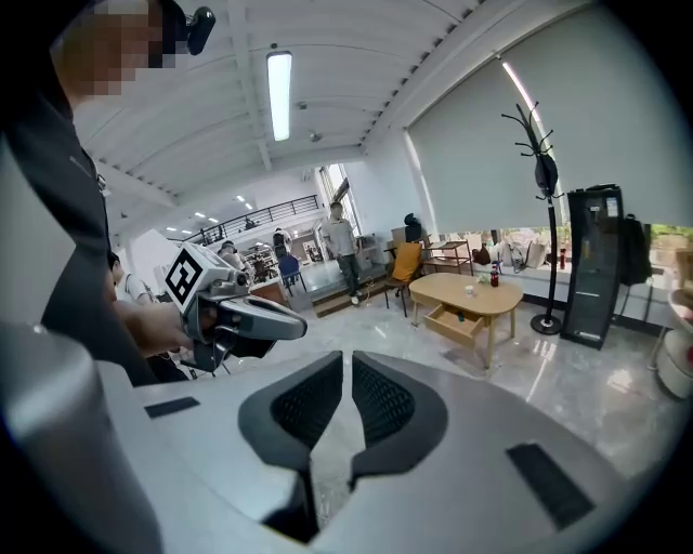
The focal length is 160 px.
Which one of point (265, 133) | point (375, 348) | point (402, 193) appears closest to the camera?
point (375, 348)

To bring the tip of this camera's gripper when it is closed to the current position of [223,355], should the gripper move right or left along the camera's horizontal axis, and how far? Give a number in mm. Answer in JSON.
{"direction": "left", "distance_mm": 140}

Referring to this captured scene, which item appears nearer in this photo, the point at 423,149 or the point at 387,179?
the point at 423,149

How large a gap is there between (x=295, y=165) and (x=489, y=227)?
324.3 cm

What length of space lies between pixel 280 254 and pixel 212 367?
3828 mm

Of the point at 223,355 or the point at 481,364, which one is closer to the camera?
the point at 223,355

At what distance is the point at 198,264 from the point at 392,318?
6.572 ft

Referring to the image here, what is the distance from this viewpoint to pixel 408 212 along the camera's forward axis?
2.612 m

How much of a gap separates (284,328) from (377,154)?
3558 millimetres

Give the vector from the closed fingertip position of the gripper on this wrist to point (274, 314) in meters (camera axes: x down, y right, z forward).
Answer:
(-0.007, -0.075, 0.066)

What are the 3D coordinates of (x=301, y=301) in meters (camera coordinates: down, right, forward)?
(0.566, -0.926, 3.228)

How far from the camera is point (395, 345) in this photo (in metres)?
1.448

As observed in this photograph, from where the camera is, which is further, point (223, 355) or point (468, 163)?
point (468, 163)

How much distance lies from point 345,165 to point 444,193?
3.078 metres

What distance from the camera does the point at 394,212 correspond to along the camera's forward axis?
2.961 metres

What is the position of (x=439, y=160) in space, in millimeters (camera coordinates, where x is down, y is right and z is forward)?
(-1615, 1312, 1880)

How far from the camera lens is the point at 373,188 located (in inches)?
131.18

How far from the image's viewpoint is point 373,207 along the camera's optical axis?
363.6 centimetres

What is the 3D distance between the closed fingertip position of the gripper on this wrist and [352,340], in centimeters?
177.0

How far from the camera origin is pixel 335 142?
2.615 m

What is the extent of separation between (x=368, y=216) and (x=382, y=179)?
3.771 feet

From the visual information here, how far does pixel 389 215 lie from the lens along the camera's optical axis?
3.160 metres

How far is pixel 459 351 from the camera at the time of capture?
111.0 centimetres

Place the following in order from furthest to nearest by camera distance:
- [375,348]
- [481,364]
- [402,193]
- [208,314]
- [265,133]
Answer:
[402,193] > [265,133] > [375,348] > [481,364] > [208,314]

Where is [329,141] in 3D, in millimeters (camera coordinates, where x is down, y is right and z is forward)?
(-2449, -322, 2528)

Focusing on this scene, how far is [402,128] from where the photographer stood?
2062mm

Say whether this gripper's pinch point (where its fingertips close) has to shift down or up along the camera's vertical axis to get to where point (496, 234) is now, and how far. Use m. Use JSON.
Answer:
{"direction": "up", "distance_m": 0.529}
